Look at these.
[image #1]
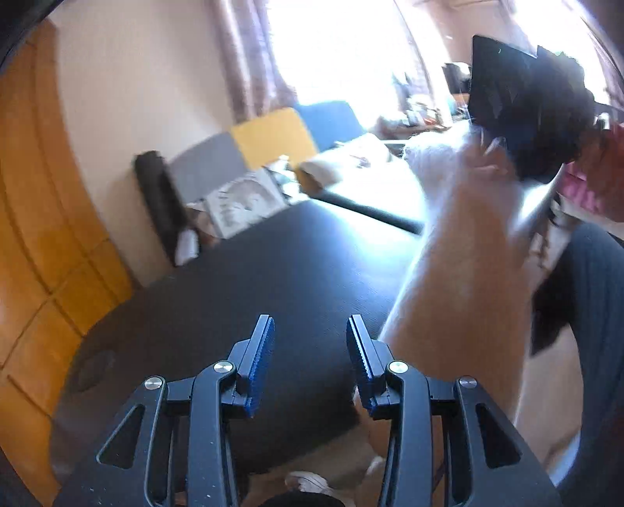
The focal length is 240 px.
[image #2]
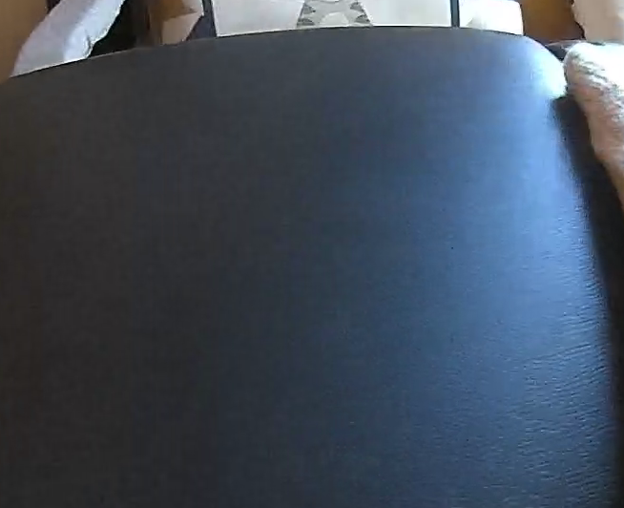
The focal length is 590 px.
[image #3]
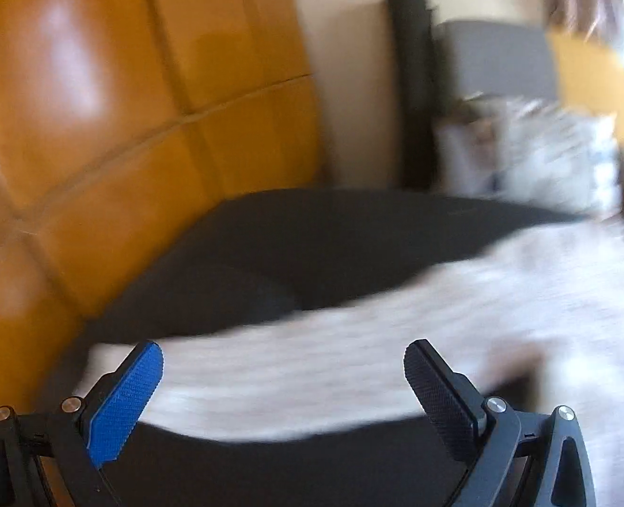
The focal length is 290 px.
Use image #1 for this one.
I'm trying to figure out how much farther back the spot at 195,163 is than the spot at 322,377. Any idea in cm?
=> 80.3 cm
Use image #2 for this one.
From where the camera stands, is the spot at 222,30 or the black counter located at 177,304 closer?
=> the black counter located at 177,304
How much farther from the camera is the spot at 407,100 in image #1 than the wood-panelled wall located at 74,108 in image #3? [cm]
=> 122.3 cm
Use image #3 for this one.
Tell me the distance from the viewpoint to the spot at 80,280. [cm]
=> 31.0 cm
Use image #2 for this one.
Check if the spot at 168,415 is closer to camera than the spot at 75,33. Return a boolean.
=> true
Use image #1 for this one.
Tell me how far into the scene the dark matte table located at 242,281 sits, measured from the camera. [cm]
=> 42.5 cm
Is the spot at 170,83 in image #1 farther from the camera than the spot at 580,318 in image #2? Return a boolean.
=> true
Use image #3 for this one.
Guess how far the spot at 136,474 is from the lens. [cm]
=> 15.6 cm
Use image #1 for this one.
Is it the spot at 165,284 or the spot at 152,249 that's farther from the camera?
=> the spot at 152,249
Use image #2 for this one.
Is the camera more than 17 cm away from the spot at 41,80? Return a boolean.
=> true
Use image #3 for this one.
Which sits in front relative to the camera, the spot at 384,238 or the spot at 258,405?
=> the spot at 258,405
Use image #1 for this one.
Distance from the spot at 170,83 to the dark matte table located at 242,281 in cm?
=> 136.3 cm
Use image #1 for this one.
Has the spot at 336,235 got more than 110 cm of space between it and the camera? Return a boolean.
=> false
